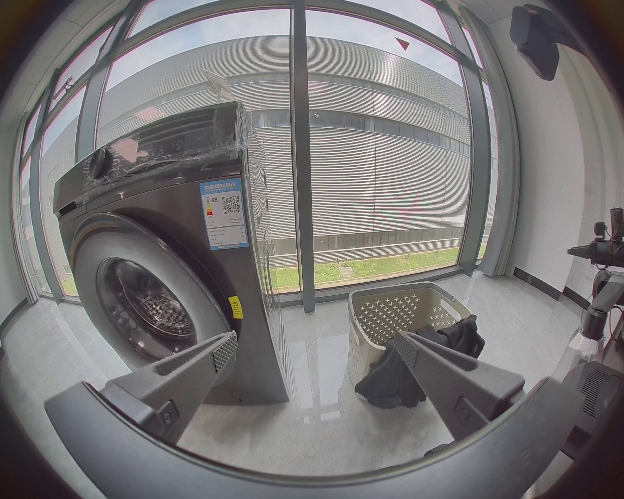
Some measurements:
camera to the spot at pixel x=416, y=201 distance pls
The spot at pixel x=416, y=201 sits about 1026 millimeters away.
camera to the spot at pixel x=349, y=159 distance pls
The spot at pixel x=349, y=159 sits about 865 millimeters away.
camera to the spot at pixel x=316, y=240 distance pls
The spot at pixel x=316, y=240 sits about 1001 millimeters away.
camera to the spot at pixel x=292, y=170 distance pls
The spot at pixel x=292, y=170 sits about 822 millimeters away.
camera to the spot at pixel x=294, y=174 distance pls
The spot at pixel x=294, y=174 sits about 759 millimeters away.
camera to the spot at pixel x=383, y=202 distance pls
The spot at pixel x=383, y=202 sits about 989 millimeters away.
